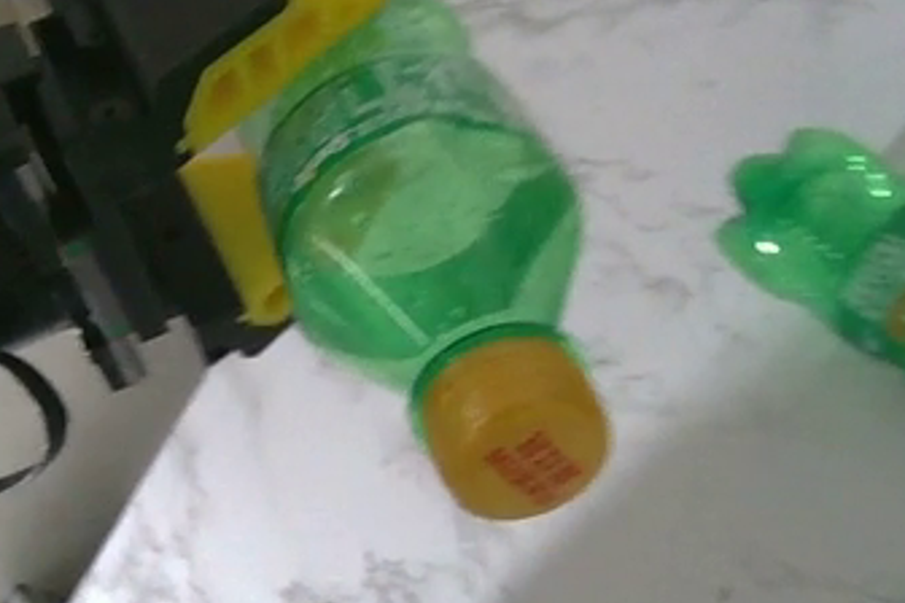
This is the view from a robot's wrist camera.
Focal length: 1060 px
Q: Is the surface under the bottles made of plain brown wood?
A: No, it's a white surface with grey marble-like veining.
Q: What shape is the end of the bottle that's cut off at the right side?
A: It has a lobed, petal-like shape with rounded bumps.
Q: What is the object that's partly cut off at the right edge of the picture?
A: It's a green plastic bottle, of which mainly the lobed base is visible.
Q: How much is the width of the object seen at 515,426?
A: about 2.9 centimetres
